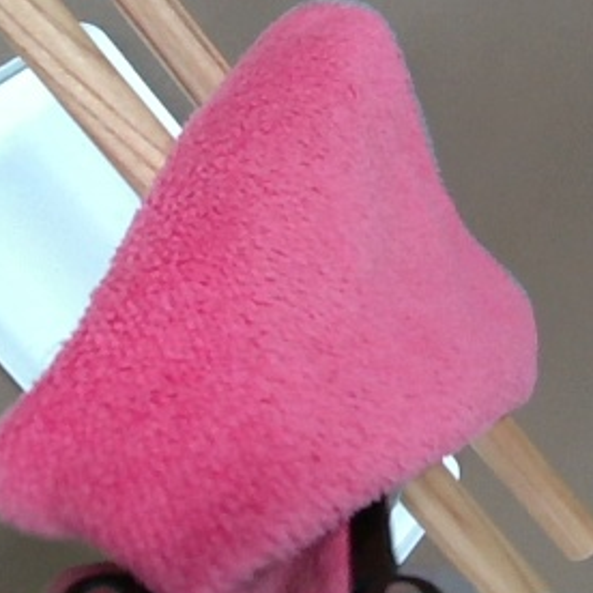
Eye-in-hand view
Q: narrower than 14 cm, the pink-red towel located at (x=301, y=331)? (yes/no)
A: Yes.
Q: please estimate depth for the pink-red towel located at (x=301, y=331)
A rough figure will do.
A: Approximately 14 cm.
